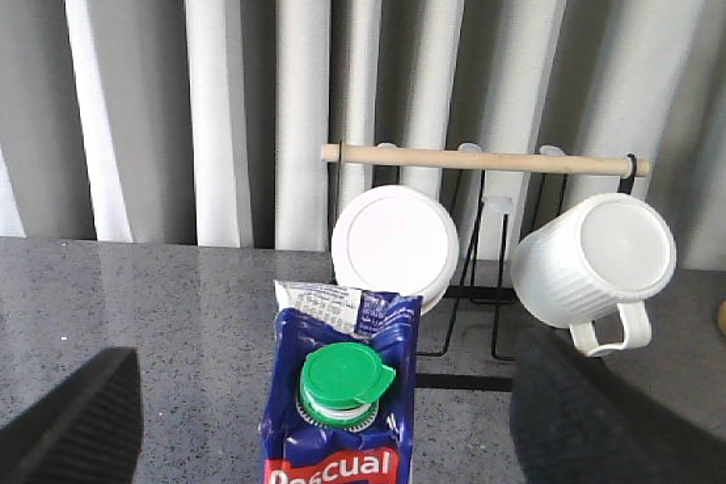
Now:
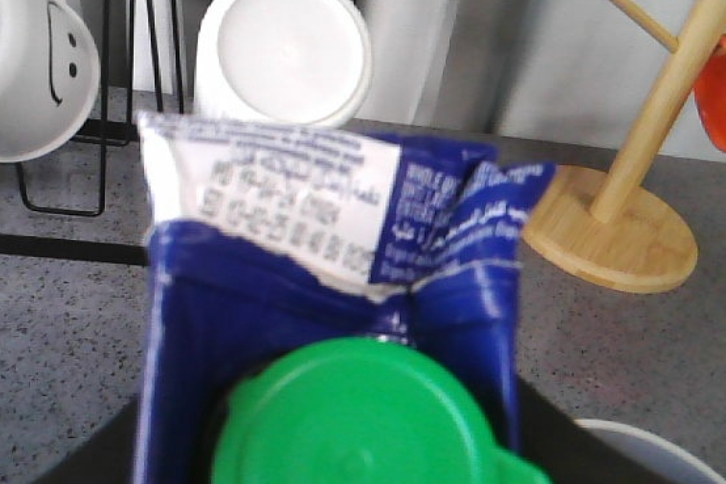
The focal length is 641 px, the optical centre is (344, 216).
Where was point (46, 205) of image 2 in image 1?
hidden
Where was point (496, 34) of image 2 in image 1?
[675, 194]
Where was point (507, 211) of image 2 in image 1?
moved
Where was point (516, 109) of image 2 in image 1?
[696, 248]
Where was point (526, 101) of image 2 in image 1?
[704, 242]
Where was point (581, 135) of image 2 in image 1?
out of view
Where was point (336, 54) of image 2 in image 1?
[652, 242]
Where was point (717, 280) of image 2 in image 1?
out of view
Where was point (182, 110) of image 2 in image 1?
hidden
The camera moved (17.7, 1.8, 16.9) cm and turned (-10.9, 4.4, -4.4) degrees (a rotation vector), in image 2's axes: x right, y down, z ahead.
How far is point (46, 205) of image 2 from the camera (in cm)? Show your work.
Same point in image 1: hidden, so can't triangulate
Depth ≈ 38.5 cm
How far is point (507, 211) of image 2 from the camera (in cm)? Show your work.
Same point in image 1: it moved, so can't triangulate
Depth ≈ 7.9 cm
